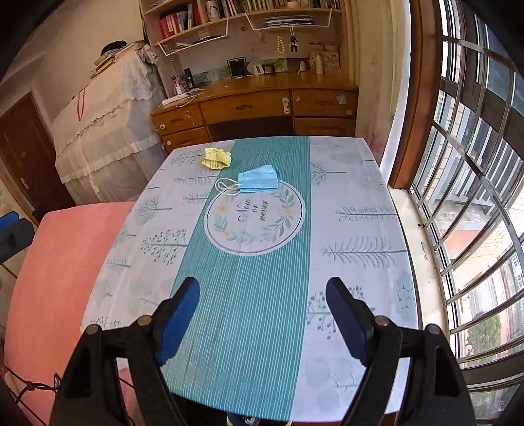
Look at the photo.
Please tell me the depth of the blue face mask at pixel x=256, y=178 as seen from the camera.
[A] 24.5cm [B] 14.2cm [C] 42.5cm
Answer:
[C] 42.5cm
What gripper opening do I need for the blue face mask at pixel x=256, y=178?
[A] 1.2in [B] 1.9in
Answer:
[B] 1.9in
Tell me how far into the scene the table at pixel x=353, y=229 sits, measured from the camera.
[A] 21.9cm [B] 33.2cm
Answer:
[B] 33.2cm
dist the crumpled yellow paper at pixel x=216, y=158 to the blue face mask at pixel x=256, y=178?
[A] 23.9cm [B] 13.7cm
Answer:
[B] 13.7cm
